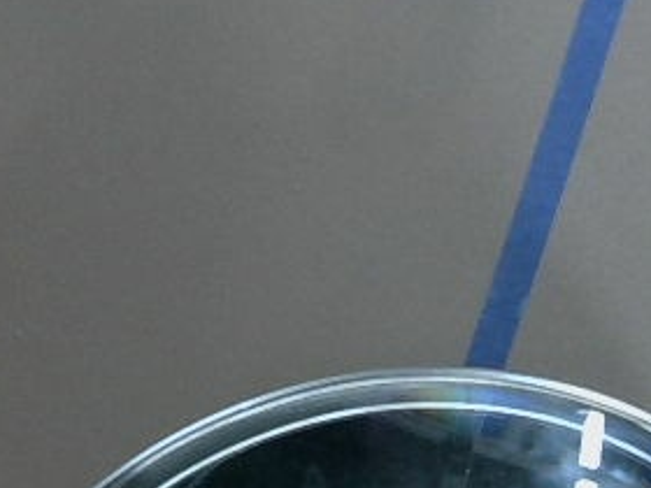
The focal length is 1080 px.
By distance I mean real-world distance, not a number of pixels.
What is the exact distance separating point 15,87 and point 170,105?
0.120ft

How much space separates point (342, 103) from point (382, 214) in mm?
29

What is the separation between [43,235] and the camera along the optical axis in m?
0.267

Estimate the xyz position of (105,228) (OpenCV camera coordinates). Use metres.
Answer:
(-0.053, -0.003, 0.267)

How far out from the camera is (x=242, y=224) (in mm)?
266

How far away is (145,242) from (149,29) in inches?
2.01

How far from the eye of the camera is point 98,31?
0.881 feet

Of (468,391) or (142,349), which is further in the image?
(142,349)

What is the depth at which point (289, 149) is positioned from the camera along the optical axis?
267mm

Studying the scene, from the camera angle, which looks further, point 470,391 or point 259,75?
point 259,75

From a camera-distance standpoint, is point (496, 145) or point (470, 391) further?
point (496, 145)

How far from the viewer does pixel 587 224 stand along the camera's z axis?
0.266 metres

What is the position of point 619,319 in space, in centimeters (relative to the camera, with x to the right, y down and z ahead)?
(7.3, 1.9, 26.5)

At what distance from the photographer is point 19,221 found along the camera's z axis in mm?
267

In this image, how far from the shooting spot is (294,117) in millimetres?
267

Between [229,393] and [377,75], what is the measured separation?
8.6 centimetres

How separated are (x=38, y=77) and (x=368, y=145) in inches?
3.14

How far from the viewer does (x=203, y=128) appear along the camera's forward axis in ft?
0.877

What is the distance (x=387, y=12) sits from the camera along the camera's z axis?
0.268 metres

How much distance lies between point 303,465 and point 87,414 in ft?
0.229

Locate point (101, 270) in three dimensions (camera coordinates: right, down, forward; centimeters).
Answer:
(-5.4, 0.7, 26.6)
